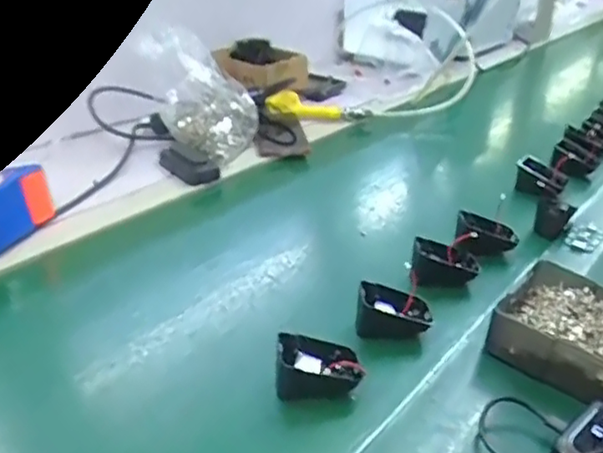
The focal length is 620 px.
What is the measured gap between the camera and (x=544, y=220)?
0.764 m

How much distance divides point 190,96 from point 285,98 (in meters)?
0.236

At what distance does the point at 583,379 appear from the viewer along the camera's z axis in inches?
19.38

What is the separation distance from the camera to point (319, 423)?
484 mm

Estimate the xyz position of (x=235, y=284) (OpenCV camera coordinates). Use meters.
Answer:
(-0.067, 0.059, 0.631)

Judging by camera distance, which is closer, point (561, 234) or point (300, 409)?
point (300, 409)

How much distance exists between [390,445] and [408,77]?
0.937 m

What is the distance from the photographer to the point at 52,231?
70.8 cm

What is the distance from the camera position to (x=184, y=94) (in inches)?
37.36

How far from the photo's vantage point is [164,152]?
0.895 m

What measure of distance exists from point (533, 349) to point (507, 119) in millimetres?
1187

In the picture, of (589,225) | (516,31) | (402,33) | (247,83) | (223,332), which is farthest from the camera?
(516,31)

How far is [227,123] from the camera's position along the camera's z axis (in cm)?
89.9

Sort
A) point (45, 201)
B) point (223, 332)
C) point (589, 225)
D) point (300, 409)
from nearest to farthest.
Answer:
point (300, 409) < point (223, 332) < point (45, 201) < point (589, 225)

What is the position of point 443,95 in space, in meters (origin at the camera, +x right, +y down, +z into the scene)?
(0.273, -0.251, 1.194)

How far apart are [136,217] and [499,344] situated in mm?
479

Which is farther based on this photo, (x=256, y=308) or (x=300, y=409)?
(x=256, y=308)

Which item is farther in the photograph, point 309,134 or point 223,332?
point 309,134

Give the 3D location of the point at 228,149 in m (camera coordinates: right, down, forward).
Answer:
(-0.105, -0.111, 0.895)

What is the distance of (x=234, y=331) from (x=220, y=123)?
1.378 ft

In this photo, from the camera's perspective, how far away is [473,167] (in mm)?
1277

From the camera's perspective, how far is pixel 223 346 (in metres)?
0.545

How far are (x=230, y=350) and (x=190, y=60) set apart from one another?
1.843 feet
